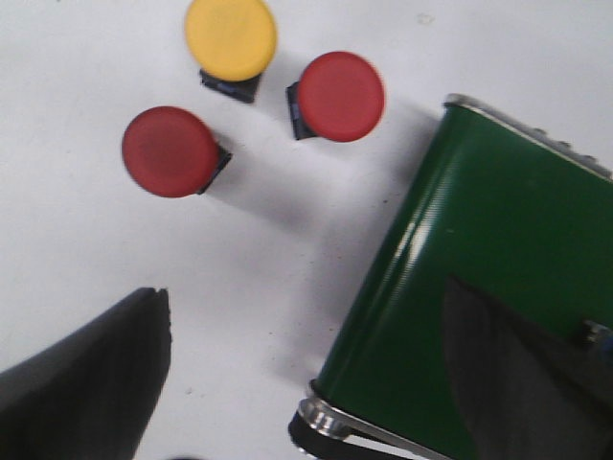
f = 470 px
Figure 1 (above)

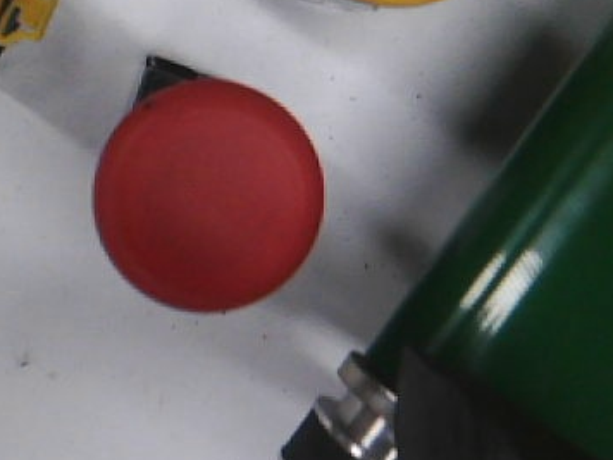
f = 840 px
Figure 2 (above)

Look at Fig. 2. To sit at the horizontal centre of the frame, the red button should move right.
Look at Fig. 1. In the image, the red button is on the left.
